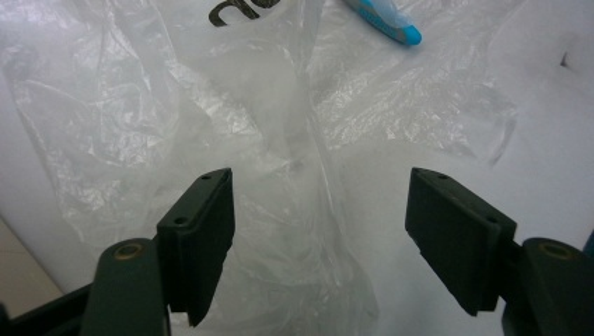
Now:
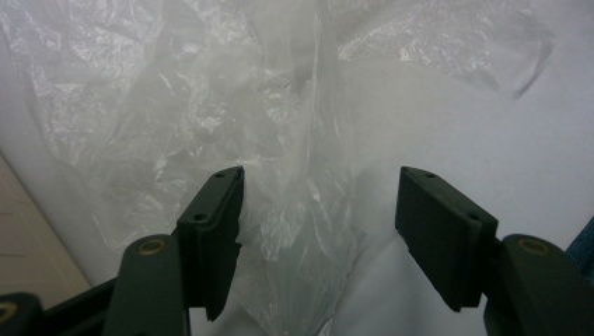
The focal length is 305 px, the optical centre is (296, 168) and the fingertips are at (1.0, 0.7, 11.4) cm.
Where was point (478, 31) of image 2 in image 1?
[451, 106]
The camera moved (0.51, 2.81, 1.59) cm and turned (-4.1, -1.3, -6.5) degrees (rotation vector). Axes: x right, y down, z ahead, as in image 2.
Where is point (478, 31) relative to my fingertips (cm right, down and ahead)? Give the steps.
Match in image 1: (451, 106)
Lens distortion: small
With the camera's turn undone = (451, 106) rotated by (4.1, 1.3, 6.5) degrees = (470, 101)
Parallax in y = 101 - 31 = 70 px
Pixels from centre = 101 - 168 = -67 px
Depth = (focal length · move down - pixels from centre · move ahead) / parallax = (305 · 2.81 - (-67) · 1.59) / 70 = (857.05 - (-106.53)) / 70 = 963.58 / 70 = 13.8 cm
Right of the camera = (x - centre x) · depth / focal length = (478 - 296) · 13.8 / 305 = 8.2 cm
Down from the camera = (y - centre y) · depth / focal length = (31 - 168) · 13.8 / 305 = -6.2 cm
Offset = (right, down, depth) - fingertips = (8.2, -6.2, 13.8) - (1.0, 0.7, 11.4) = (7.2, -6.9, 2.4) cm
Between the fingers? no
